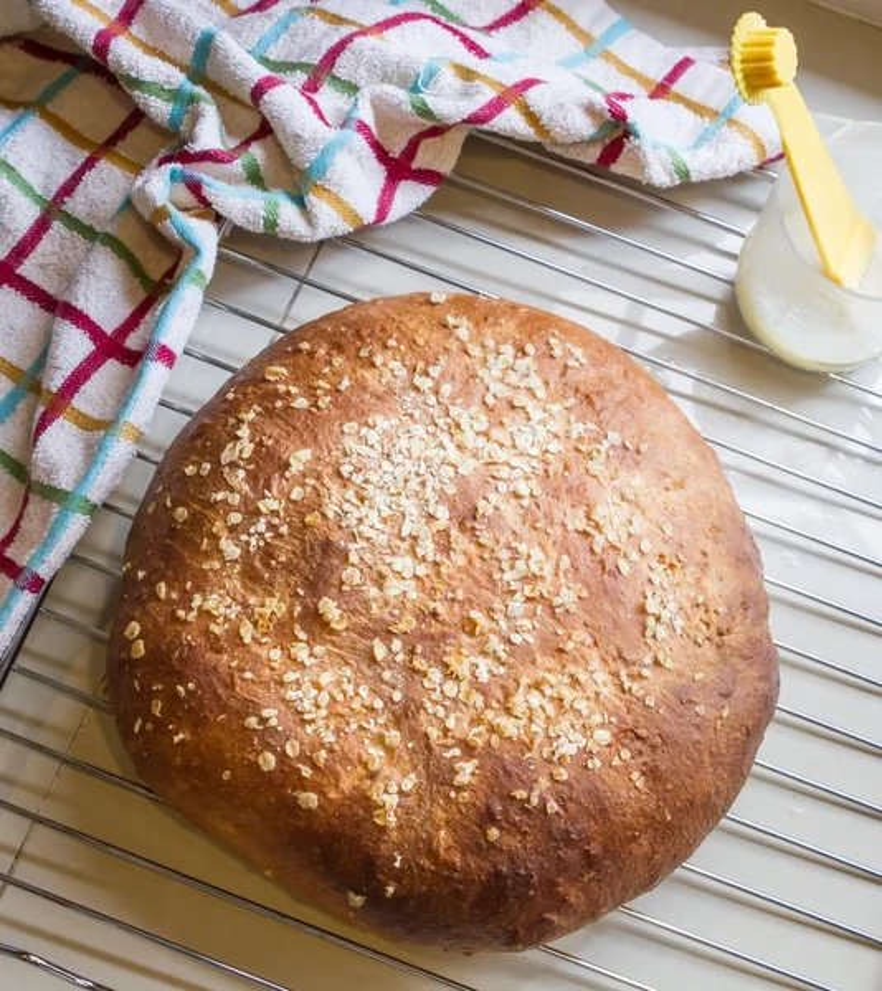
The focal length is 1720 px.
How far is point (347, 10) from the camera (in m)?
0.723
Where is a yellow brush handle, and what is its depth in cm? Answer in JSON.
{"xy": [815, 179], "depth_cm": 67.6}
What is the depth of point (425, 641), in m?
0.616
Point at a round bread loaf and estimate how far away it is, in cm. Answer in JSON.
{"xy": [446, 621], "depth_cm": 61.8}
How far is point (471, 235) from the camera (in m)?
0.731
